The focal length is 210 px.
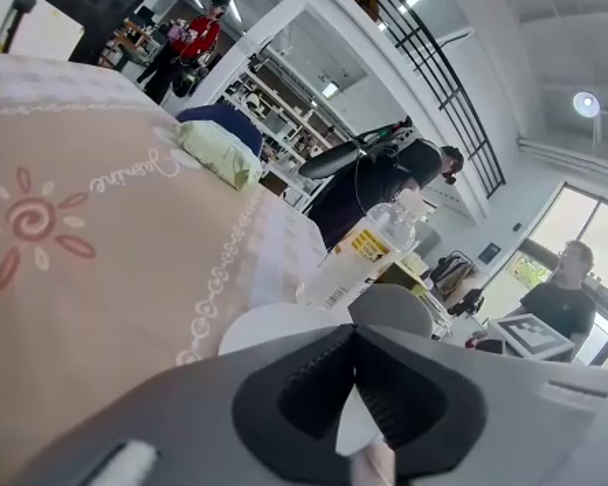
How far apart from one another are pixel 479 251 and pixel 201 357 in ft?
15.478

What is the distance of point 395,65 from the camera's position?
6.737 ft

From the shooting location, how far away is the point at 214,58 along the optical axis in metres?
3.088

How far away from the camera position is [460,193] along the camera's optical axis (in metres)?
3.171

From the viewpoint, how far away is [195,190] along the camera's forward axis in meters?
0.290

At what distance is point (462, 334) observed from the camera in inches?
108.08

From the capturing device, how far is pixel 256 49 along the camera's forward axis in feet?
6.304

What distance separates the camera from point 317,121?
2904mm

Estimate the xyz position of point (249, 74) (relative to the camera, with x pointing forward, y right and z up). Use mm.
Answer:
(2297, -833, 2182)

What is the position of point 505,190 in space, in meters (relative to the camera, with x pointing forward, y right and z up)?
(3.076, 4.366, 1.111)

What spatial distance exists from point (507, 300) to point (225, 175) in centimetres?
464.2

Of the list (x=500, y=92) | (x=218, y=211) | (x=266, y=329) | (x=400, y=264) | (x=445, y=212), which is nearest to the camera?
(x=266, y=329)

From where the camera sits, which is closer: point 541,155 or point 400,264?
point 400,264

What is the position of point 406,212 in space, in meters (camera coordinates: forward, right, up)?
(0.203, 0.109, 0.032)

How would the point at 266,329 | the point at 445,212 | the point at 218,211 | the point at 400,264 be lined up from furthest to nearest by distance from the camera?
the point at 445,212 → the point at 400,264 → the point at 218,211 → the point at 266,329

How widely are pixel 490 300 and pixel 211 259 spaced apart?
4.619 meters

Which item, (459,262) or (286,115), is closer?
(286,115)

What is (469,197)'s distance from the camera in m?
3.215

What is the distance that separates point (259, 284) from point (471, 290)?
397.0cm

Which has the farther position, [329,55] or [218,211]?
[329,55]

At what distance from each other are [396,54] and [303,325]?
3393 mm

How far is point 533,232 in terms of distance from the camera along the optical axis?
250.2 centimetres

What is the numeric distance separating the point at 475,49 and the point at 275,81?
11.538ft
